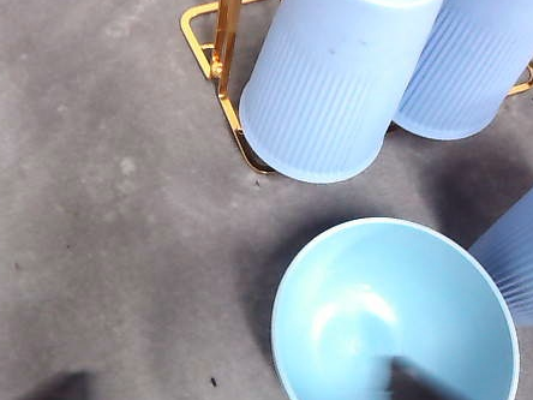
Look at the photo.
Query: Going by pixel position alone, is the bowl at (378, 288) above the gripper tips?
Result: Yes.
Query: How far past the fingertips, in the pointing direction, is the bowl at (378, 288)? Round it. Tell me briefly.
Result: Looks like 18 cm.
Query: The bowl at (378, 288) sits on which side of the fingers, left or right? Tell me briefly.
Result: Going by the photo, right.
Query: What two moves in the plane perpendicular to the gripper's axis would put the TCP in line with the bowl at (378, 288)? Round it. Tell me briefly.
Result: It's 8 cm right and 6 cm down.
